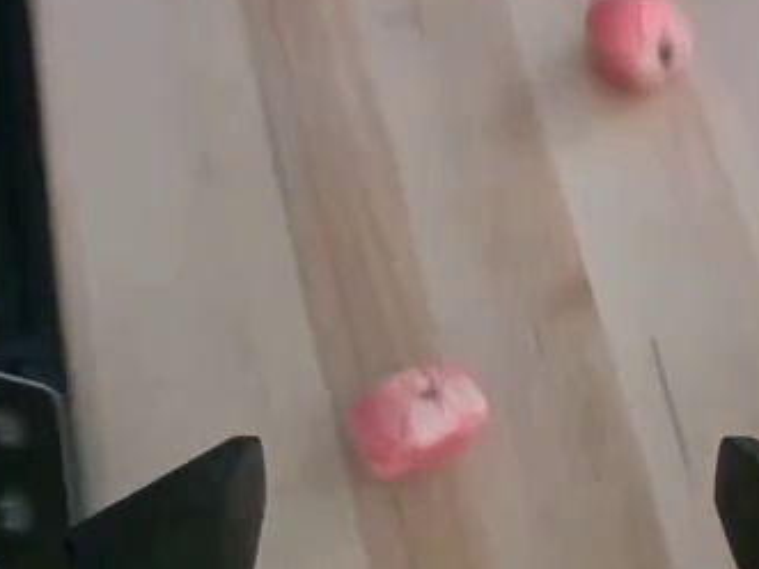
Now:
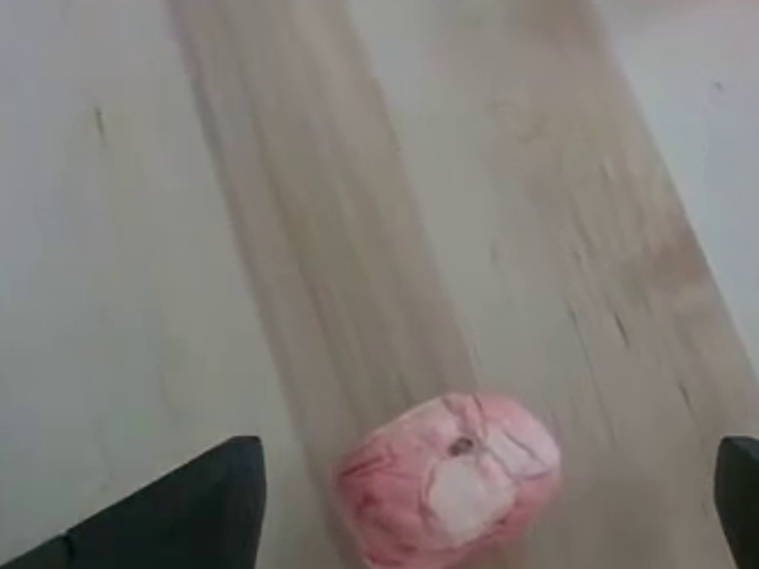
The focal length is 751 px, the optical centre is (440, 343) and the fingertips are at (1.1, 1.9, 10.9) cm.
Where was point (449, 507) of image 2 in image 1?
[418, 431]
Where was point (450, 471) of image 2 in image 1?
[420, 409]
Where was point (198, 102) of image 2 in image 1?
[274, 160]
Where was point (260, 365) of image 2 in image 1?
[302, 337]
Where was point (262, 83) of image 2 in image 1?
[318, 153]
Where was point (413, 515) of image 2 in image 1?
[395, 435]
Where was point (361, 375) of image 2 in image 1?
[367, 351]
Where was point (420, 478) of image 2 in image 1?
[401, 412]
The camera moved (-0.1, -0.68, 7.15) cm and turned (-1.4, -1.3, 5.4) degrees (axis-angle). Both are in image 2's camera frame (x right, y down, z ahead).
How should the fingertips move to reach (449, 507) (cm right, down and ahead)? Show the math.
In image 1: (418, 431)
Lens distortion: small
With the camera's turn undone = (418, 431) rotated by (1.4, 1.3, -5.4) degrees = (443, 413)
Parallax in y = 413 - 507 = -94 px
Pixels from centre = 413 - 343 = 70 px
Depth = (focal length × move down - pixels from centre × move ahead) / parallax = (751 × (-0.68) - 70 × 7.15) / (-94) = (-510.68 - 500.5) / (-94) = -1011.18 / (-94) = 10.8 cm
Right of the camera = (x - centre x) × depth / focal length = (449 - 440) × 10.8 / 751 = 0.1 cm
Down from the camera = (y - centre y) × depth / focal length = (507 - 343) × 10.8 / 751 = 2.4 cm
From the fingertips = (right, down, depth) - fingertips = (0.1, 2.4, 10.8) - (1.1, 1.9, 10.9) = (-1.0, 0.5, -0.1) cm
Between the fingers? yes
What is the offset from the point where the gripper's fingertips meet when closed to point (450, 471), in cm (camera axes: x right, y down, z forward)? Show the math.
In image 1: (420, 409)
Lens distortion: small
With the camera's turn undone = (420, 409) rotated by (1.4, 1.3, -5.4) degrees = (442, 391)
Parallax in y = 391 - 471 = -80 px
Pixels from centre = 391 - 343 = 48 px
Depth = (focal length × move down - pixels from centre × move ahead) / parallax = (751 × (-0.68) - 48 × 7.15) / (-80) = (-510.68 - 343.2) / (-80) = -853.88 / (-80) = 10.7 cm
Right of the camera = (x - centre x) × depth / focal length = (450 - 440) × 10.7 / 751 = 0.1 cm
Down from the camera = (y - centre y) × depth / focal length = (471 - 343) × 10.7 / 751 = 1.8 cm
From the fingertips = (right, down, depth) - fingertips = (0.1, 1.8, 10.7) - (1.1, 1.9, 10.9) = (-1.0, -0.1, -0.2) cm
Between the fingers? yes
